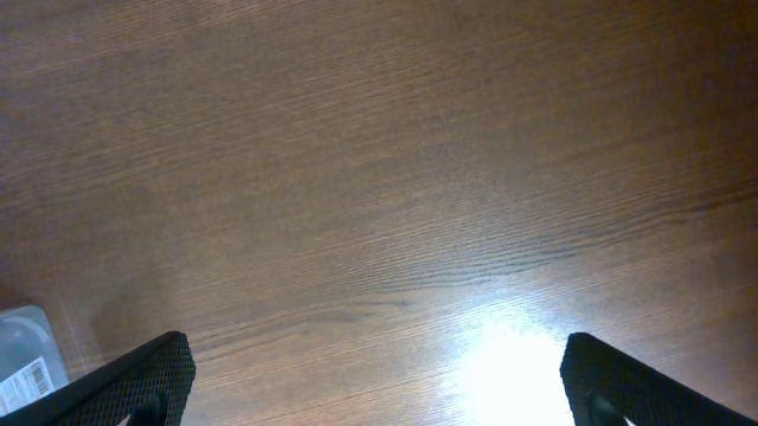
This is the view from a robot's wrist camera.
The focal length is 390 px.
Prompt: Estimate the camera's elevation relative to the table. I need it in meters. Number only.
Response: 0.341

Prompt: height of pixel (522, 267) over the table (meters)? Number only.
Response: 0.000

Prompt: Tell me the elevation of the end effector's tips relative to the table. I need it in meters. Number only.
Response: 0.250

